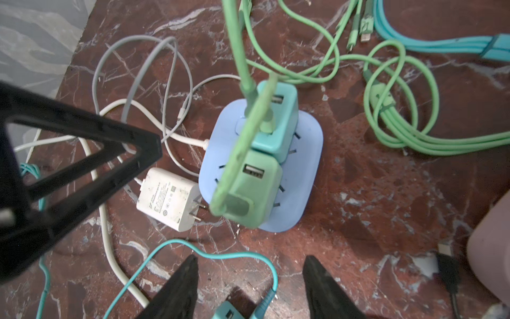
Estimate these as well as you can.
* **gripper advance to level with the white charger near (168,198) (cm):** 8.5
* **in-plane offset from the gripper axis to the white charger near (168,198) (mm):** 79 to the left; 26 down
